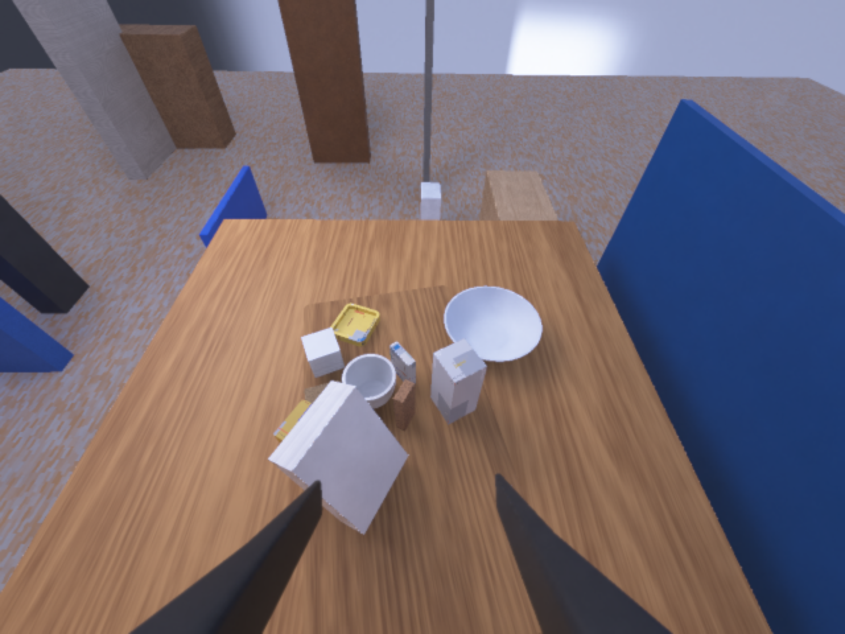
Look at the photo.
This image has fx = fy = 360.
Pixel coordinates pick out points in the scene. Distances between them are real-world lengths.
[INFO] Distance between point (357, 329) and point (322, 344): 87 millimeters
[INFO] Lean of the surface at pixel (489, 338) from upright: 90°
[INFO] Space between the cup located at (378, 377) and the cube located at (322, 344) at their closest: 32 millimeters
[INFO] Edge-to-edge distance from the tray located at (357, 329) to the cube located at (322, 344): 12 millimeters
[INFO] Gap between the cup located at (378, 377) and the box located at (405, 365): 13 millimeters
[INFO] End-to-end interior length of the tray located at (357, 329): 63 millimeters
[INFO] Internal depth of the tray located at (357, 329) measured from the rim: 9 millimeters
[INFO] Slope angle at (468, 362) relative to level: 0°
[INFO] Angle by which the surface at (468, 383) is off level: 89°
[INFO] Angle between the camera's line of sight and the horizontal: 50°
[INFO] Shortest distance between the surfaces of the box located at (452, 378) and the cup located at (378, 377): 52 millimeters
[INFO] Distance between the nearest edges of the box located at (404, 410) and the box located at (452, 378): 33 millimeters
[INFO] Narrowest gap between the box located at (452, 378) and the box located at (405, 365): 33 millimeters
